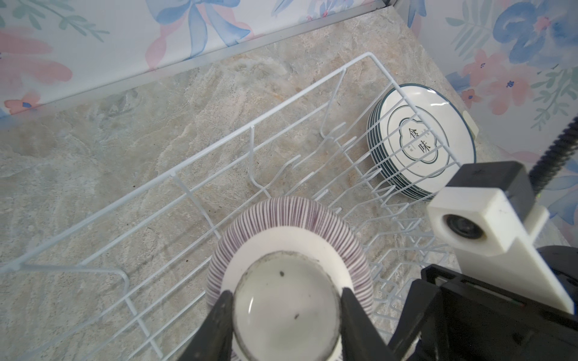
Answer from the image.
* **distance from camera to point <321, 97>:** 38 centimetres
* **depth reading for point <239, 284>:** 9 centimetres
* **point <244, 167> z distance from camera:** 31 centimetres
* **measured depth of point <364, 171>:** 36 centimetres
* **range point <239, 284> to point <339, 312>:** 5 centimetres
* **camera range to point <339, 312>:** 9 centimetres
